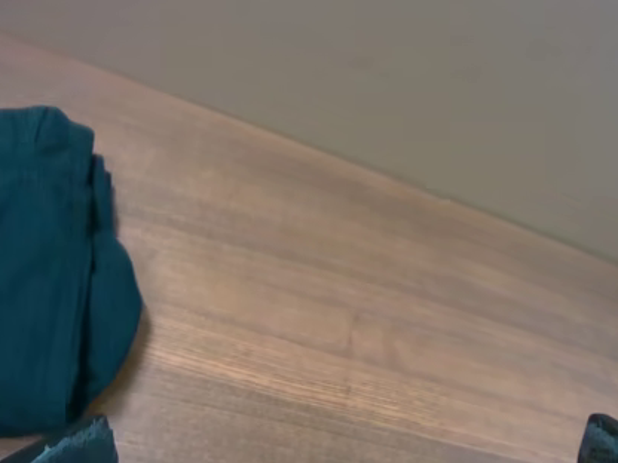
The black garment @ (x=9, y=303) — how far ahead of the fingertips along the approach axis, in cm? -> Roughly 13.8 cm.
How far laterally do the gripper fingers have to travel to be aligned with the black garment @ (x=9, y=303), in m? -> Should be 0.173 m to the left.
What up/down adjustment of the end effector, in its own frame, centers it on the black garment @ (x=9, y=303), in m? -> Go 0.050 m down.
